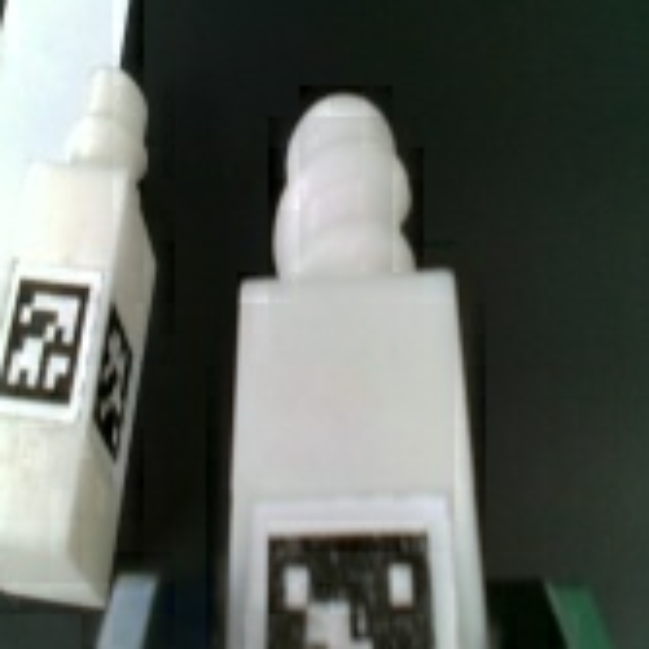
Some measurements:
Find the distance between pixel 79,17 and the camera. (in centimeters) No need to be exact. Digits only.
22
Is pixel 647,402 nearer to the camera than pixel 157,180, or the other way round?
pixel 647,402
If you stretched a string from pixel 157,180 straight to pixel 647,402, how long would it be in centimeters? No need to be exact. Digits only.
15
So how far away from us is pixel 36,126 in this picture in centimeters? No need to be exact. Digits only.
21
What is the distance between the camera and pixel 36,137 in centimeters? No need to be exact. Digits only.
20
